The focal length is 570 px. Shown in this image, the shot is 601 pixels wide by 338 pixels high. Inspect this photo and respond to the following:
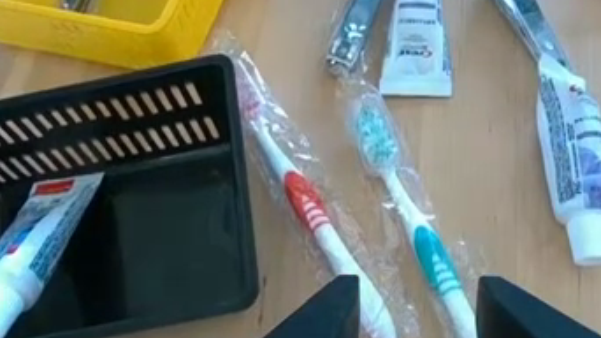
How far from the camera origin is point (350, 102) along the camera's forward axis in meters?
0.29

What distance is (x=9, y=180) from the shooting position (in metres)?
0.30

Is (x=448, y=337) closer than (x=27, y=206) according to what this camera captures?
Yes

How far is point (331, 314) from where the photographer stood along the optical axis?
0.276ft

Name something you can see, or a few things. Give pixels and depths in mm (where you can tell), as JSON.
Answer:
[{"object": "yellow basket", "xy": [150, 27]}, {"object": "tube", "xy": [16, 256], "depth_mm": 236}]

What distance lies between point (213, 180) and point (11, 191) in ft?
0.34

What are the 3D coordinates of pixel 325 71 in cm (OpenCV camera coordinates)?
(1.4, -5.1, 30.6)

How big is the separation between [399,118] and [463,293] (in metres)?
0.10

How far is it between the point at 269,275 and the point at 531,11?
0.620ft

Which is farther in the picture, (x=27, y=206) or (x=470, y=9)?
(x=470, y=9)

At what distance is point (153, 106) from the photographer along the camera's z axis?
0.27m

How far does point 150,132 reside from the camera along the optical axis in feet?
0.93

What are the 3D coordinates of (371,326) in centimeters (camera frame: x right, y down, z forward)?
(3.1, 6.8, 24.2)

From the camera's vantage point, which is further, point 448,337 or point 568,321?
point 448,337

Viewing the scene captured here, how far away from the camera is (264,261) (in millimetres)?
267

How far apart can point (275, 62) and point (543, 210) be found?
160 mm

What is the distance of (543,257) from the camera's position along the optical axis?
24.3 cm

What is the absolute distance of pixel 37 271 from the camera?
0.24m
